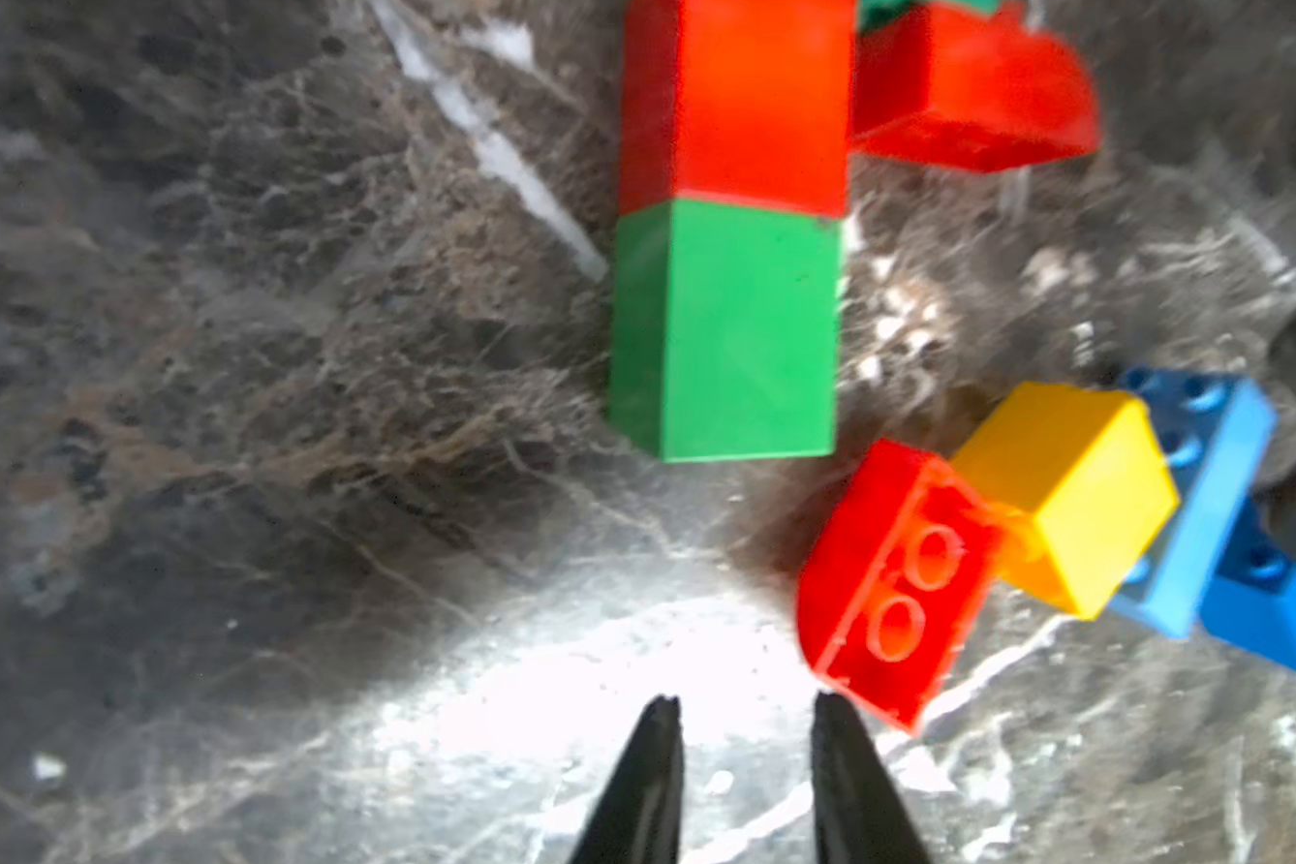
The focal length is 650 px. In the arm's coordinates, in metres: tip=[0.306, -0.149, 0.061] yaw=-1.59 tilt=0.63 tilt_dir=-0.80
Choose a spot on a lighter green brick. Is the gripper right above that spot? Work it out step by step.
Lighter green brick: pixel (725, 276)
Where the gripper would land: (640, 608)
Gap right in the picture ≈ 0.004 m
Gap up in the picture ≈ 0.062 m
Picture right, in the arm's axes = (cos(yaw), sin(yaw)) = (cos(-1.59), sin(-1.59)) = (-0.019, -1.000)
Picture up, in the arm's axes = (-sin(yaw), cos(yaw)) = (1.000, -0.019)
Move = gap right × picture right + gap up × picture up = 0.004 × (-0.019, -1.000) + 0.062 × (1.000, -0.019) = (0.062, -0.005) m
New position = tip + move = (0.306, -0.149) + (0.062, -0.005) = (0.368, -0.154) m
Length of the move = √(0.062² + (-0.005)²) = 0.062 m
Lined up (within 0.02 m)? 0.062 ≥ 0.02, so no
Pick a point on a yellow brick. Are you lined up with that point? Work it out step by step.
Yellow brick: pixel (1061, 457)
Where the gripper would land: (640, 608)
Gap right in the picture ≈ 0.091 m
Gap up in the picture ≈ 0.027 m
Picture right, in the arm's axes = (cos(yaw), sin(yaw)) = (cos(-1.59), sin(-1.59)) = (-0.019, -1.000)
Picture up, in the arm's axes = (-sin(yaw), cos(yaw)) = (1.000, -0.019)
Move = gap right × picture right + gap up × picture up = 0.091 × (-0.019, -1.000) + 0.027 × (1.000, -0.019) = (0.025, -0.092) m
New position = tip + move = (0.306, -0.149) + (0.025, -0.092) = (0.331, -0.241) m
Length of the move = √(0.025² + (-0.092)²) = 0.095 m
Lined up (within 0.02 m)? 0.095 ≥ 0.02, so no
